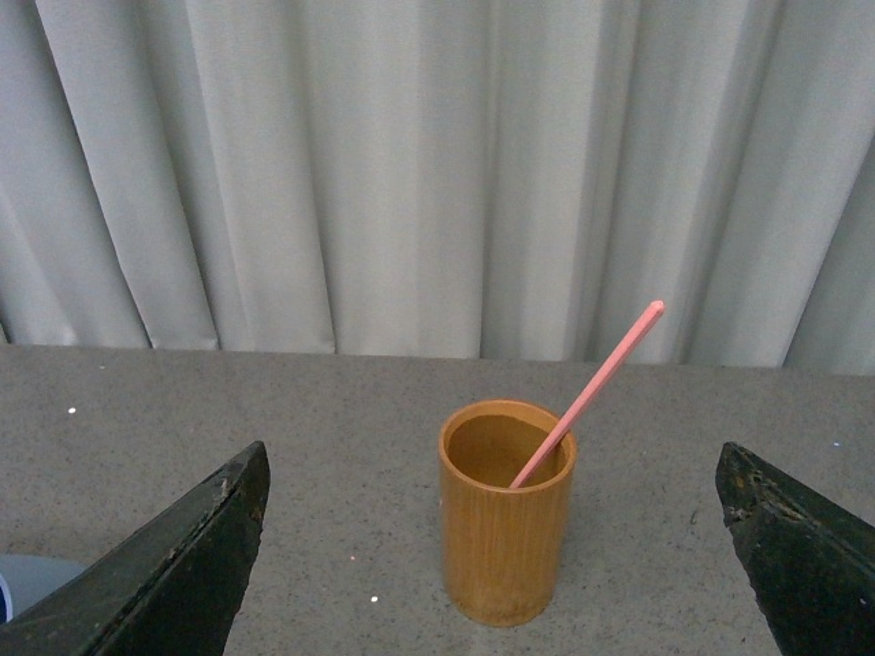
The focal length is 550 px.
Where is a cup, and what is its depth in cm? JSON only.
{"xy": [502, 532], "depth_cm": 31.0}
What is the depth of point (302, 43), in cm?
49.5
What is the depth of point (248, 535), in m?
0.090
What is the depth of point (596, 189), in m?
0.552
